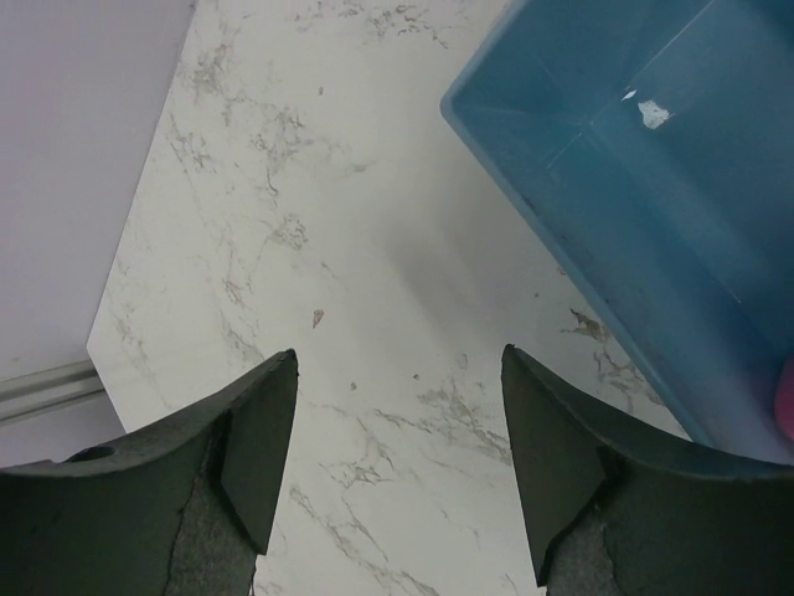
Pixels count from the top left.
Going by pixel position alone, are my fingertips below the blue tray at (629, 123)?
yes
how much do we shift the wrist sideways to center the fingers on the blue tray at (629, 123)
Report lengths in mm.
66 millimetres right
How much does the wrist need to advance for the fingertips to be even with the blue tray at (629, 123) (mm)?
45 millimetres
